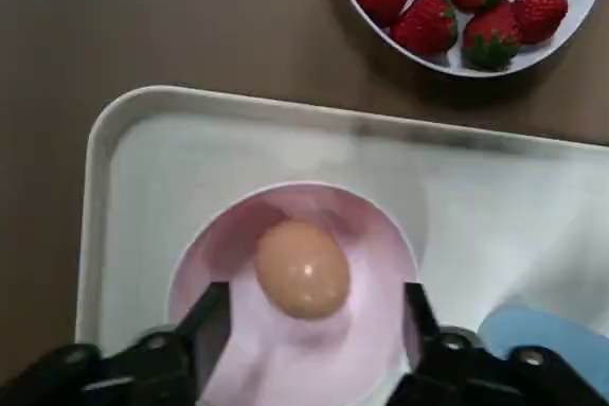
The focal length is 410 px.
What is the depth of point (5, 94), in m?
0.191
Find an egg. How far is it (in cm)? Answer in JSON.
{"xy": [302, 268], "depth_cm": 16.8}
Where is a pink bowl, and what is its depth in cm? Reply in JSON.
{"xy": [355, 357], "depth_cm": 22.7}
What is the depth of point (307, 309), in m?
0.170
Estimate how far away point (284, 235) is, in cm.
17.6
